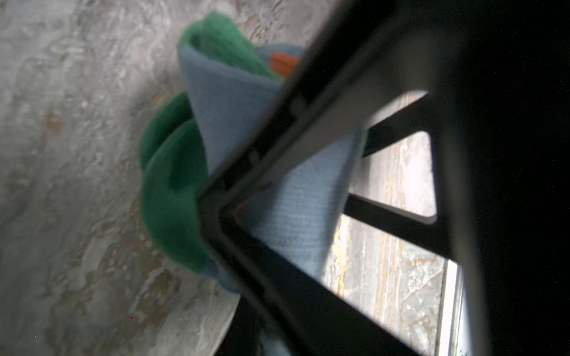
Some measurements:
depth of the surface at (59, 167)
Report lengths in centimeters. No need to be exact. 8 cm
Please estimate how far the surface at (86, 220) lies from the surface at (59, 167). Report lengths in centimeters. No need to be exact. 2 cm
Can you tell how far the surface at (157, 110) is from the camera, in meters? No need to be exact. 0.09 m
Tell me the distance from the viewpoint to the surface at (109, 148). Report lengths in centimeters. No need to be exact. 8 cm
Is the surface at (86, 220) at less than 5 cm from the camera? No
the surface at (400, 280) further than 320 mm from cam No
